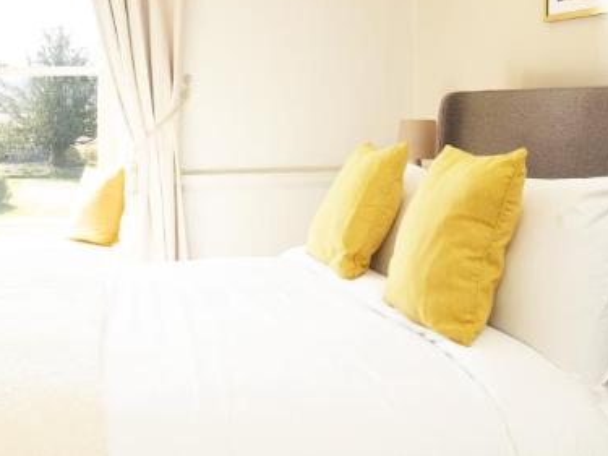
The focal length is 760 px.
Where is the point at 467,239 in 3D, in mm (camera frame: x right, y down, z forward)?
(371, 16, 1867)

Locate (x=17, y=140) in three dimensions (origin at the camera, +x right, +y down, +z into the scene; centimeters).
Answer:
(-149, -45, 373)

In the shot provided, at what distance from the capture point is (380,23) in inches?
148

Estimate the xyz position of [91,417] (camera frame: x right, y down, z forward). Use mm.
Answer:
(-394, 342, 1407)

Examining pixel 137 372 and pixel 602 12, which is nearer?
pixel 137 372

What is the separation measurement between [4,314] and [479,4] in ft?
7.59

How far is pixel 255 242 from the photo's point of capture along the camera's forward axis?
3793 millimetres

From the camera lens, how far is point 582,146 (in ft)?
7.39

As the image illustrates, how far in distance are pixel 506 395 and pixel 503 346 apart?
9.5 inches

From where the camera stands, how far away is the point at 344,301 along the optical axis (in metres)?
2.25

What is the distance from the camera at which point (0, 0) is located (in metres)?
3.61

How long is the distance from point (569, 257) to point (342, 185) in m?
0.98

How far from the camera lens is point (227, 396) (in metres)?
1.52

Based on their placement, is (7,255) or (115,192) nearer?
(7,255)

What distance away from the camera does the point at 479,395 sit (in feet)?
5.25

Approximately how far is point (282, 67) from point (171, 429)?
2559 millimetres

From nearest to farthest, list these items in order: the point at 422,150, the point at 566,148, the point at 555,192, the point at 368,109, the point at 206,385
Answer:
the point at 206,385, the point at 555,192, the point at 566,148, the point at 422,150, the point at 368,109

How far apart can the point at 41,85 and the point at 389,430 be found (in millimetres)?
2921

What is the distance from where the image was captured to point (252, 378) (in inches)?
63.2

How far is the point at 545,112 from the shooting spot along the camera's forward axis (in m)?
2.43

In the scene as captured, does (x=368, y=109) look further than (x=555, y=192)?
Yes

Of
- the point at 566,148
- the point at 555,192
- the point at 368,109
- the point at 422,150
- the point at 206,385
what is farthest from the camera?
the point at 368,109

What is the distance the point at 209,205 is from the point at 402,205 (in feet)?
4.64
